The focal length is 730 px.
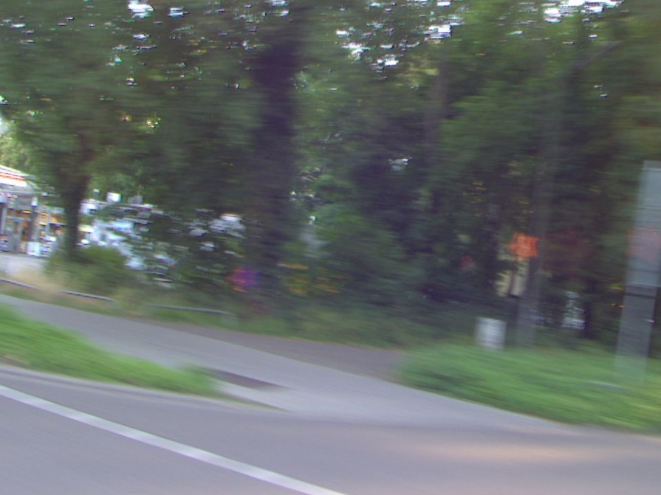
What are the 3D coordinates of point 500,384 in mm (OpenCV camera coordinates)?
(2667, 2075, 11259)

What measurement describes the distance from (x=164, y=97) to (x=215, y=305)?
5858 millimetres

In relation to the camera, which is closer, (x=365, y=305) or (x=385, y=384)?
(x=385, y=384)

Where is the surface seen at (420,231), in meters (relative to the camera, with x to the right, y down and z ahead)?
(2.96, -0.50, 23.86)

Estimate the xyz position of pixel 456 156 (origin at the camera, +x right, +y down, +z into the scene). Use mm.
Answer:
(4098, -2855, 23618)

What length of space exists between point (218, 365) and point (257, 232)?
6.65m

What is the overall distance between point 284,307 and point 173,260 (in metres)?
3.63

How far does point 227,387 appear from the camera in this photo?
358 inches

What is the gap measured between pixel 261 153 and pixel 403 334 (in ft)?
17.4

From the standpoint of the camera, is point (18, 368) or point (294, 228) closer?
point (18, 368)

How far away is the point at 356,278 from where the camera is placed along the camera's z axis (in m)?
20.8

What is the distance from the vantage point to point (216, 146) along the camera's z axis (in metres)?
20.6

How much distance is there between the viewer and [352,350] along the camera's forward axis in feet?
51.5

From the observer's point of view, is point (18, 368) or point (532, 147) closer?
point (18, 368)

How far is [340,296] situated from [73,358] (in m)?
11.9

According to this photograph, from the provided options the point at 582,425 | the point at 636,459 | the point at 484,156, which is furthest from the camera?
the point at 484,156

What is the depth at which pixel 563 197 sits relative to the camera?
2145cm

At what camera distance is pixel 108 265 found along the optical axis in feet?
71.9

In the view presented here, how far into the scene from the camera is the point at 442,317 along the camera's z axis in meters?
18.9

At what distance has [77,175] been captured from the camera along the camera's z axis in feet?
73.0

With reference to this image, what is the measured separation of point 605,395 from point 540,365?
1341mm

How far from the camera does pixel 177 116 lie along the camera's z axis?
51.2 ft

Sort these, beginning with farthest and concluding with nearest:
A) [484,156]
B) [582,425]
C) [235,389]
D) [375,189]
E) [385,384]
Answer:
1. [375,189]
2. [484,156]
3. [385,384]
4. [582,425]
5. [235,389]
